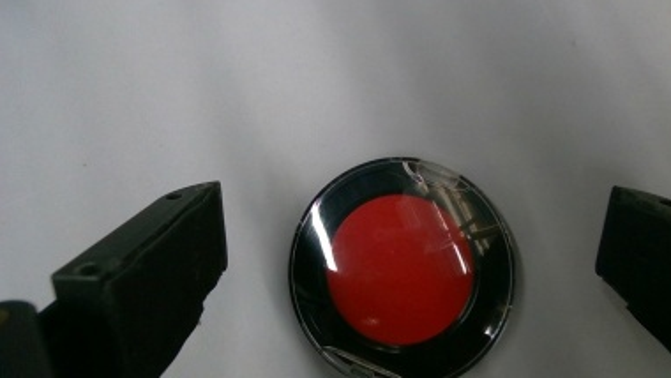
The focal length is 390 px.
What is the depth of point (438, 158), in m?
0.121
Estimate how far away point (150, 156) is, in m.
0.124
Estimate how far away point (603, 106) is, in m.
0.123
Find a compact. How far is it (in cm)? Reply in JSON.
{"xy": [401, 267], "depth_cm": 10.8}
